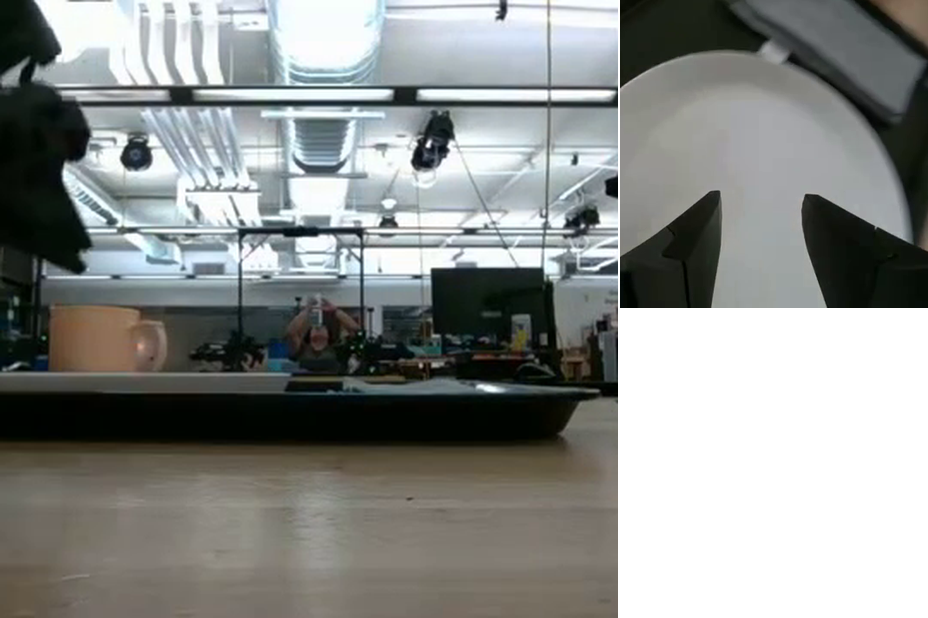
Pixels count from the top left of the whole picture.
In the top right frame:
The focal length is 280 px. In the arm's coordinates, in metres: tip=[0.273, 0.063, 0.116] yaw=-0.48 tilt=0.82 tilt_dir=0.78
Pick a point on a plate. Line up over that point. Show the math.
Plate: at (743, 126)
Where the gripper would land: (705, 240)
Error right in the image: about 0.031 m
Error up in the image: about 0.099 m
Image right, in the arm's axes = (cos(yaw), sin(yaw)) = (cos(-0.48), sin(-0.48)) = (0.887, -0.462)
Image up, in the arm's axes = (-sin(yaw), cos(yaw)) = (0.462, 0.887)
Move = error right * image right + error up * image up = 0.031 * (0.887, -0.462) + 0.099 * (0.462, 0.887) = (0.073, 0.073) m
New position = tip + move = (0.273, 0.063) + (0.073, 0.073) = (0.346, 0.136) m
Length of the move = sqrt(0.073^2 + 0.073^2) = 0.103 m
Lined up before the move (within 0.02 m)? 0.103 >= 0.02, so no
